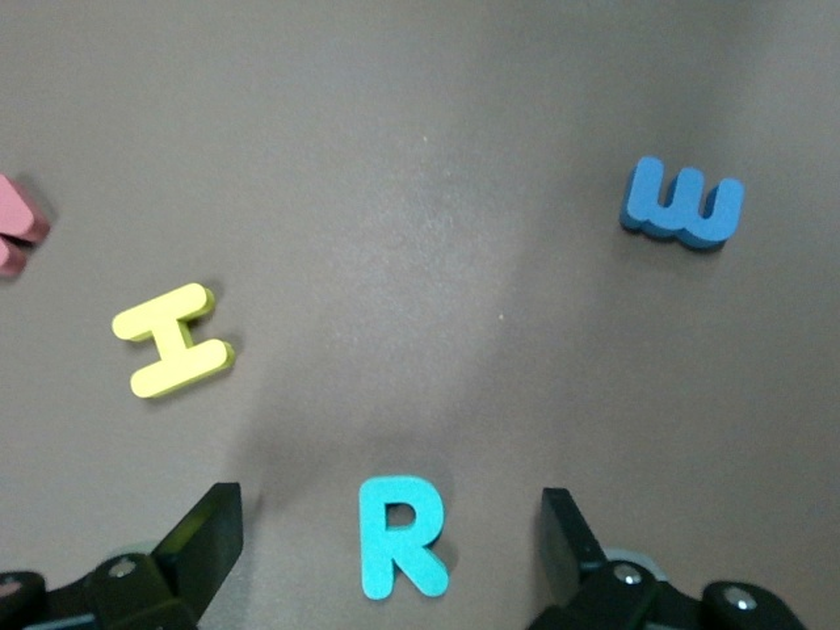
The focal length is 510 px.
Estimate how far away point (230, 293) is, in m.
0.173
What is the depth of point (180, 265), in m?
0.175
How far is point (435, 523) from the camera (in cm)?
15.1
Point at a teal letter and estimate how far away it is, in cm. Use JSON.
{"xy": [386, 545], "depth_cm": 15.0}
